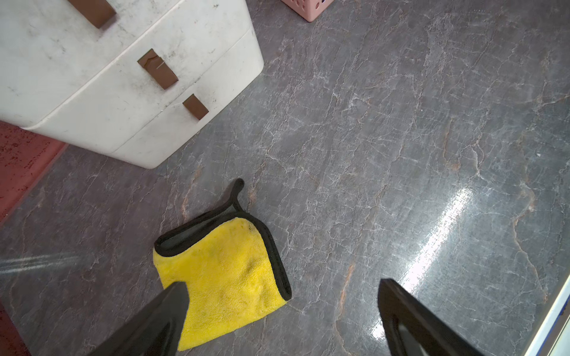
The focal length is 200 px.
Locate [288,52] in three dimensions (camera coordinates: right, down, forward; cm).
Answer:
(1.0, -20.1, 34.8)

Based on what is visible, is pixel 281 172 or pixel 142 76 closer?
pixel 142 76

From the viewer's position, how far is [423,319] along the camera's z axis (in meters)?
0.068

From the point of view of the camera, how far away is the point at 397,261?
25.9 cm

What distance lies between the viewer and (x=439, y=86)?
297 mm

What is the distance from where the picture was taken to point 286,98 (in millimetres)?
331

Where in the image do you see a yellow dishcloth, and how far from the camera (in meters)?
(228,271), 0.270 meters

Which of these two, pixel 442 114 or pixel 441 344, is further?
pixel 442 114

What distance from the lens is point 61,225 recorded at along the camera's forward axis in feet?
1.135

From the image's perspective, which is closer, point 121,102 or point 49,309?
point 121,102

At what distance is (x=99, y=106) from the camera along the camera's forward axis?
215 mm

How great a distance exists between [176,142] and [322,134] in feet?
0.780

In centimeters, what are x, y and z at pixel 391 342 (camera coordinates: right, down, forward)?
(4.6, 6.6, 8.5)

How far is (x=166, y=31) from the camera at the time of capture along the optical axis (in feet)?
0.678

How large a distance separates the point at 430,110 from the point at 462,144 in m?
0.061

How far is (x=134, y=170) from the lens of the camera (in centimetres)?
34.7

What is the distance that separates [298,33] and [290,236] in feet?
1.063

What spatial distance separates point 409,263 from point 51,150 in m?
0.650
